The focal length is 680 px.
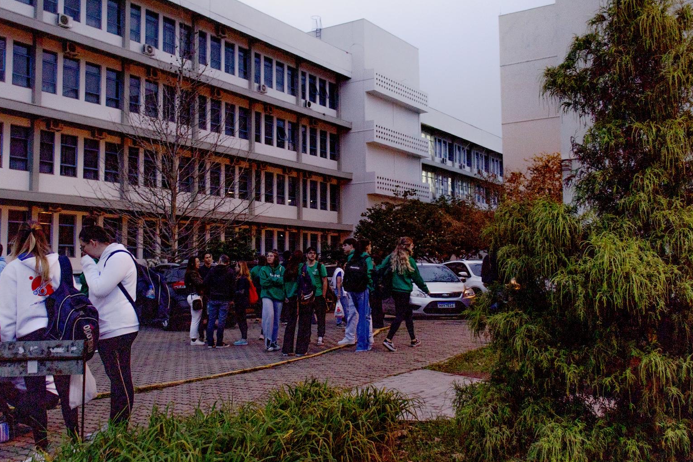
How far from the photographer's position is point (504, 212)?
4.63m

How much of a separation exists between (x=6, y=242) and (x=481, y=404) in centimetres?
2534

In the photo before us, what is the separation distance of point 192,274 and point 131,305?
9.23m

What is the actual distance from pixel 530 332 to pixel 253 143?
33.1 meters

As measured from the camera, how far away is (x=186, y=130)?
26.9m

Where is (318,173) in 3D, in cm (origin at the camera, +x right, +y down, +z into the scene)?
(-172, -358, 4226)

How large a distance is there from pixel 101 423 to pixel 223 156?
91.5 ft

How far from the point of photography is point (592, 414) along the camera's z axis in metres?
4.53

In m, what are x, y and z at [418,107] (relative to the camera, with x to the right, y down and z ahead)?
(5.30, -9.08, 49.62)

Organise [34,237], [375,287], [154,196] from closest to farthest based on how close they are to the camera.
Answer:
1. [34,237]
2. [375,287]
3. [154,196]

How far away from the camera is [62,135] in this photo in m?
27.4

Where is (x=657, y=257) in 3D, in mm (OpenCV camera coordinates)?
(1872, 159, 4115)

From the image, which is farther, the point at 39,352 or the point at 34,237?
the point at 34,237

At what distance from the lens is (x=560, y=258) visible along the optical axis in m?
4.35

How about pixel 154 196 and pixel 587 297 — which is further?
pixel 154 196

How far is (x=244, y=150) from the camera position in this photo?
35.5 meters

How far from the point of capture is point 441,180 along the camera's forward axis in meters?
58.3

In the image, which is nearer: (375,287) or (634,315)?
(634,315)

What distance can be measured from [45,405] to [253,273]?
9573 millimetres

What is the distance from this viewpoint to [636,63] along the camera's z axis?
4545 mm

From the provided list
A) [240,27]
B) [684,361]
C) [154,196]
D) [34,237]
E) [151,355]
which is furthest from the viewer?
[240,27]

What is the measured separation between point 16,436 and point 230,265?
27.5 ft

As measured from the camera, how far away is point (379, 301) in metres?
17.1
